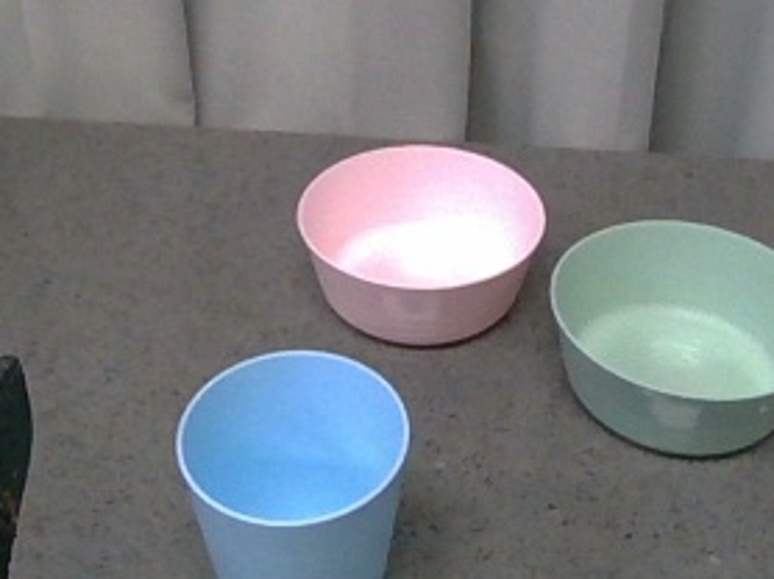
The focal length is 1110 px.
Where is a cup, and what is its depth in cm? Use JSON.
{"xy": [293, 443], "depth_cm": 41.0}
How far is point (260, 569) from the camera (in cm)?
35.4
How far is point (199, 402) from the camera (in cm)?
37.5
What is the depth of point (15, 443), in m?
0.096
